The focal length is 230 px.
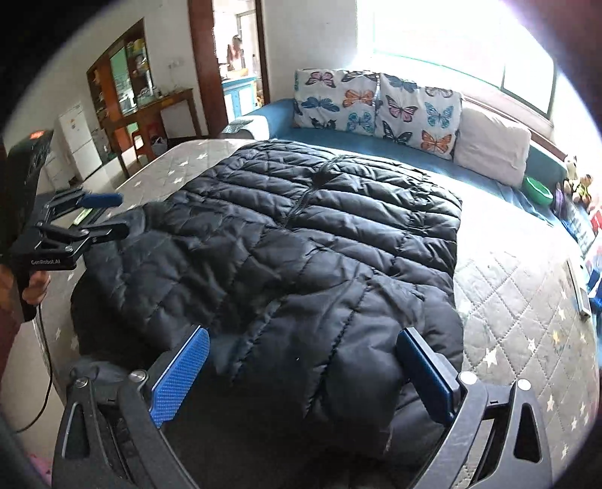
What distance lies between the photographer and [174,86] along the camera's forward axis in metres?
1.758

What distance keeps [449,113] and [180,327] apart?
1.918 meters

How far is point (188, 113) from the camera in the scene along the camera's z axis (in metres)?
2.016

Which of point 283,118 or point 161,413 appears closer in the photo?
point 161,413

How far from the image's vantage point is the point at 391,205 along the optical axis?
0.899 ft

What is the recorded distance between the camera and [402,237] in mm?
240

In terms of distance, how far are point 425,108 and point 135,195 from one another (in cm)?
180.8

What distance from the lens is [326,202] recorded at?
0.953ft

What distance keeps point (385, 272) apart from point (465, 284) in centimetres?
12.1

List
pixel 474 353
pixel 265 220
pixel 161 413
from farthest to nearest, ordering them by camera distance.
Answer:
pixel 265 220 → pixel 474 353 → pixel 161 413

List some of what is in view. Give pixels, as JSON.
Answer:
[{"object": "doorway", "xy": [237, 56]}]

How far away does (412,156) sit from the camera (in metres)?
1.336

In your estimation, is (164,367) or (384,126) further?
(384,126)

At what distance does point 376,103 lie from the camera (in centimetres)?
139.5

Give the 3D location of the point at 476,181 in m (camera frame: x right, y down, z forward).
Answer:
(1.164, -0.524, 1.165)

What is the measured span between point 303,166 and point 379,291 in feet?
0.921

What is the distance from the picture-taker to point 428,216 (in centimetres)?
25.1

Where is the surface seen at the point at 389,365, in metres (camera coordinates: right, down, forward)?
(0.043, 0.052, 0.101)
